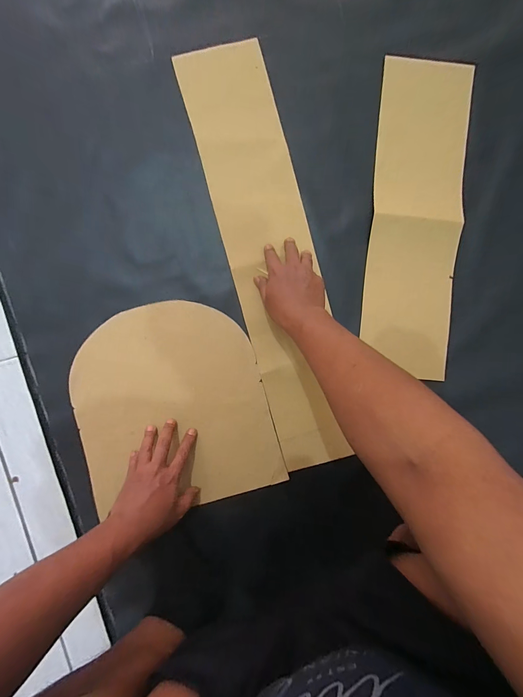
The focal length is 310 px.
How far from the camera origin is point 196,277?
1.675ft

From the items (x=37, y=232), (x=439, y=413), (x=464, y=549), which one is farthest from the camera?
(x=37, y=232)

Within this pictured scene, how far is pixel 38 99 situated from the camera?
480mm

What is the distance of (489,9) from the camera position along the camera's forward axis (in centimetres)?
50.7

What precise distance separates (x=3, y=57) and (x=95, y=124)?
0.161m

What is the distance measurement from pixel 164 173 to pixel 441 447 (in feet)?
1.751

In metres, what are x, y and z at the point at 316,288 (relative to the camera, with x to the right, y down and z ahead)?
(0.076, -0.083, 0.427)

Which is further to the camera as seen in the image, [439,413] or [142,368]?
[142,368]

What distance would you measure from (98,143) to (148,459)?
1.622ft

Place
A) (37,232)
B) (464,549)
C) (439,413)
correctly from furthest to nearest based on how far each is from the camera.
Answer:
(37,232), (439,413), (464,549)

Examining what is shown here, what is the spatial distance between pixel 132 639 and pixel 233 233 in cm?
55.6

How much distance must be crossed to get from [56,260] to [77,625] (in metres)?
0.593

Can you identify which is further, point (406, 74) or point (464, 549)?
point (406, 74)

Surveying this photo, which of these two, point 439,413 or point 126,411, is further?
point 126,411

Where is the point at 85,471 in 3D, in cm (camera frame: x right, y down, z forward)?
(-28.4, 19.9, 49.9)

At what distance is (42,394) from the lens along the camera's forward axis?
494 millimetres

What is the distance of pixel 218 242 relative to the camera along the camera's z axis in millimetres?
504

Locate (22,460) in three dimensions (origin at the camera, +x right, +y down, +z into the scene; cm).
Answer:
(-38.9, 18.2, 50.5)

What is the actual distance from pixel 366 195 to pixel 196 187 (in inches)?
11.02

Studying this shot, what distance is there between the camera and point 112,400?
0.498m

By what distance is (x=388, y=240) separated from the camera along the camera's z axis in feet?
1.685

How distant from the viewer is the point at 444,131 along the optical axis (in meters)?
0.515

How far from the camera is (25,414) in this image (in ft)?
1.628
